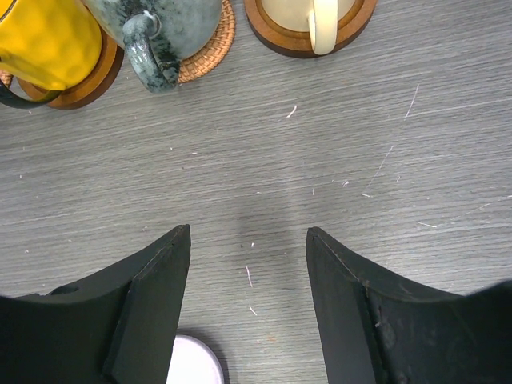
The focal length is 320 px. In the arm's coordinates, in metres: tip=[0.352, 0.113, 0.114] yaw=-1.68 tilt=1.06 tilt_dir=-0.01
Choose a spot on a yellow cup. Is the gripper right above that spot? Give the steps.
Yellow cup: at (50, 38)
Going straight down, the gripper lands at: (272, 240)
Gap right in the picture: about -0.154 m
Gap up in the picture: about 0.147 m
Picture right, in the arm's axes = (cos(yaw), sin(yaw)) = (cos(-1.68), sin(-1.68)) = (-0.109, -0.994)
Picture up, in the arm's axes = (-sin(yaw), cos(yaw)) = (0.994, -0.109)
Move = gap right * picture right + gap up * picture up = -0.154 * (-0.109, -0.994) + 0.147 * (0.994, -0.109) = (0.163, 0.137) m
New position = tip + move = (0.352, 0.113) + (0.163, 0.137) = (0.515, 0.250) m
Distance to move = sqrt(0.163^2 + 0.137^2) = 0.213 m
Lined up (within 0.02 m)? 0.213 >= 0.02, so no
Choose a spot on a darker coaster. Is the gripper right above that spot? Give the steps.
Darker coaster: at (289, 43)
Going straight down, the gripper lands at: (272, 240)
Gap right in the picture: about 0.018 m
Gap up in the picture: about 0.156 m
Picture right, in the arm's axes = (cos(yaw), sin(yaw)) = (cos(-1.68), sin(-1.68)) = (-0.109, -0.994)
Picture up, in the arm's axes = (-sin(yaw), cos(yaw)) = (0.994, -0.109)
Move = gap right * picture right + gap up * picture up = 0.018 * (-0.109, -0.994) + 0.156 * (0.994, -0.109) = (0.153, -0.035) m
New position = tip + move = (0.352, 0.113) + (0.153, -0.035) = (0.505, 0.078) m
Distance to move = sqrt(0.153^2 + (-0.035)^2) = 0.157 m
Lined up (within 0.02 m)? 0.157 >= 0.02, so no
